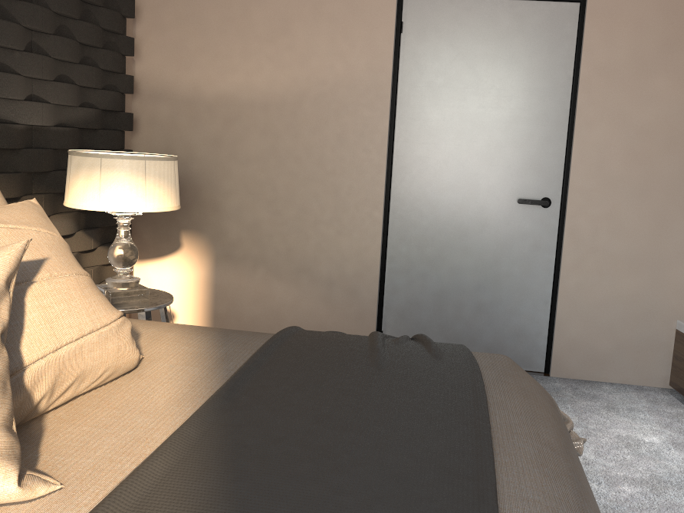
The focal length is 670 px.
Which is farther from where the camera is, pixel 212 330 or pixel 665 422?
pixel 665 422

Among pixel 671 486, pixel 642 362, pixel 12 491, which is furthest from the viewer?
pixel 642 362

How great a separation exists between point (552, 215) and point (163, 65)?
91.7 inches

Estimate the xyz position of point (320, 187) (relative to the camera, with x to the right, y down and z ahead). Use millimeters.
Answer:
(-120, -387, 3796)

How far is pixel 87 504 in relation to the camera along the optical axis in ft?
3.67

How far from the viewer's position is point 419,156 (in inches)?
146

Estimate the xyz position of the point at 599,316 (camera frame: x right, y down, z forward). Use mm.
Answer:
(1406, 329, 3596)

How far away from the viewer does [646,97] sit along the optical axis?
3.38 m

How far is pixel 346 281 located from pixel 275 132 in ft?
3.05

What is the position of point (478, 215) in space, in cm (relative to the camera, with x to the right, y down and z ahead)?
(76, -23, 370)

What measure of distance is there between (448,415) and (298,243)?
246 centimetres

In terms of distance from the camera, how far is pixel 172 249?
13.2ft

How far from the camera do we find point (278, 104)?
149 inches

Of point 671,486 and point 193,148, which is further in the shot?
point 193,148

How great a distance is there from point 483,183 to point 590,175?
0.57m

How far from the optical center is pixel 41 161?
3031 mm

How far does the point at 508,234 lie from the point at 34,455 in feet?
9.38

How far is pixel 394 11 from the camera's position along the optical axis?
11.7 ft

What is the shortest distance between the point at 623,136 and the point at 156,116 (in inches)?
102

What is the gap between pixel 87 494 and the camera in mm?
1149

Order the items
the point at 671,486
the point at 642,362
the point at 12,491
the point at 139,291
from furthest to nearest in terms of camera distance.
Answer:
the point at 642,362, the point at 139,291, the point at 671,486, the point at 12,491

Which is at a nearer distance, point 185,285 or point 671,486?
point 671,486

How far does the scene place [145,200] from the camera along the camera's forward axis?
2814 mm
